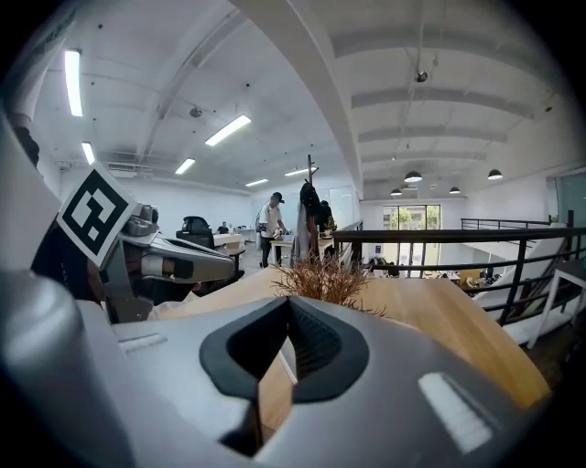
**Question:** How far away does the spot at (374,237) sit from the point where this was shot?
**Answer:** 82.1 centimeters

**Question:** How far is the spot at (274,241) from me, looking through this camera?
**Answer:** 238.0 centimeters

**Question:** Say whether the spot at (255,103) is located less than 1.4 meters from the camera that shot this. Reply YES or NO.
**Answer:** NO

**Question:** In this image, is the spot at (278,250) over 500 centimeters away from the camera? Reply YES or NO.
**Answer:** NO

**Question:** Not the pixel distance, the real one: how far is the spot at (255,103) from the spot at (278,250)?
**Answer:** 316.6 centimeters

